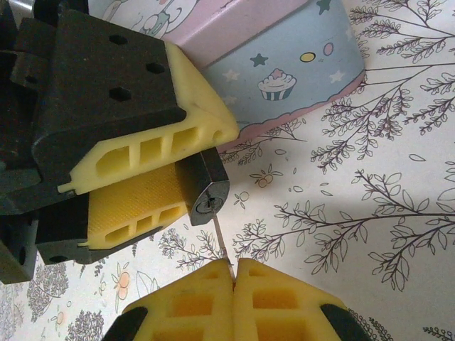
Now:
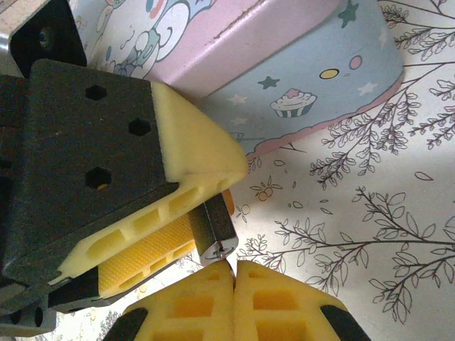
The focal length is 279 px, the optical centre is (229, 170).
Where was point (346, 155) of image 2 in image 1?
[346, 142]
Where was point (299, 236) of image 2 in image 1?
[299, 218]
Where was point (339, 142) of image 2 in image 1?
[339, 131]
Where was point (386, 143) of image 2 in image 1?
[383, 131]
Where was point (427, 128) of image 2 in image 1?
[419, 118]
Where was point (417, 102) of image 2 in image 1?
[410, 96]
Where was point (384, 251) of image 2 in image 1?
[382, 225]
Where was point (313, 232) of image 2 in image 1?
[313, 213]
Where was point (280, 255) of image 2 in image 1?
[279, 237]
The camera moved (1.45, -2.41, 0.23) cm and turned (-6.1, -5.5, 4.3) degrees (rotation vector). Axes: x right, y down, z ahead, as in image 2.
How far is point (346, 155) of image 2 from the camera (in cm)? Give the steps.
In image 1: (346, 142)
Lens distortion: small
Corrected for the turn = (346, 142) rotated by (6.1, 5.5, -4.3) degrees = (378, 99)
Shift in y = 99 - 155 = -56 px
Pixels from centre = 99 - 170 = -71 px
Depth = (focal length * move down - pixels from centre * move ahead) / shift = (279 * (-2.41) - (-71) * 0.23) / (-56) = (-672.39 - (-16.33)) / (-56) = -656.06 / (-56) = 11.7 cm
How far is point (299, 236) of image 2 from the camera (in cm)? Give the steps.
In image 1: (299, 218)
Lens distortion: small
Corrected for the turn = (299, 218) rotated by (6.1, 5.5, -4.3) degrees = (330, 182)
Shift in y = 182 - 236 = -54 px
Pixels from centre = 182 - 170 = 12 px
Depth = (focal length * move down - pixels from centre * move ahead) / shift = (279 * (-2.41) - 12 * 0.23) / (-54) = (-672.39 - 2.76) / (-54) = -675.15 / (-54) = 12.5 cm
